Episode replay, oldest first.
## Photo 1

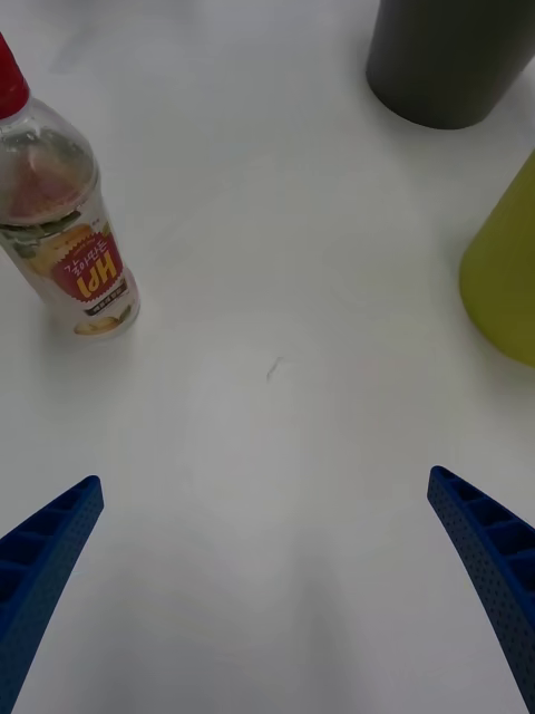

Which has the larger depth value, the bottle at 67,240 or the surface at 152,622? Farther: the surface at 152,622
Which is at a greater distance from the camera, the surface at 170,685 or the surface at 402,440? The more distant is the surface at 402,440.
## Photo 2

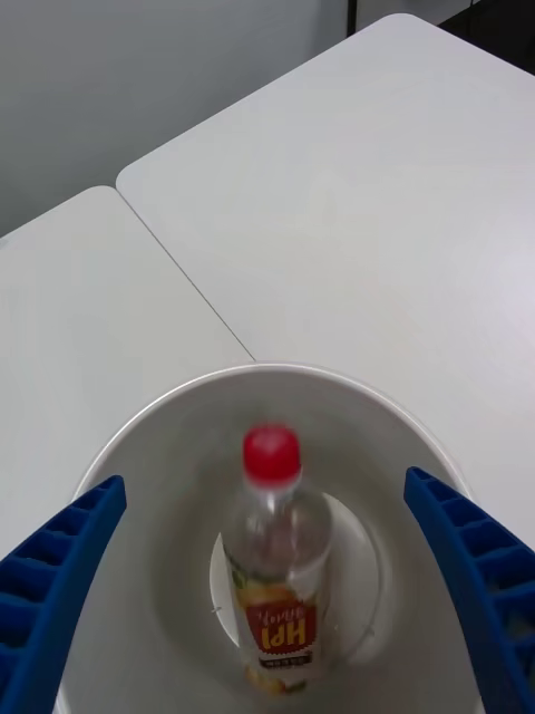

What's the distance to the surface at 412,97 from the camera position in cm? I'd estimate 65.7 centimetres.
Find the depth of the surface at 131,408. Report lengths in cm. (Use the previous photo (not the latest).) About 32.5 centimetres.
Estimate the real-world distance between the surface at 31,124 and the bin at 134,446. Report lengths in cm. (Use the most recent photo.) 143.3 centimetres or so.
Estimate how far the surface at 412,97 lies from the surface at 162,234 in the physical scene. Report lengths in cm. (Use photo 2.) I get 43.3 centimetres.
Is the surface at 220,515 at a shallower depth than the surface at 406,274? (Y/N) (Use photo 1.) Y
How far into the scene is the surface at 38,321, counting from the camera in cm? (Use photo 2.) Roughly 56.5 centimetres.
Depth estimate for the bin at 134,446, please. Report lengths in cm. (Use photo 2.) Looks like 24.8 centimetres.
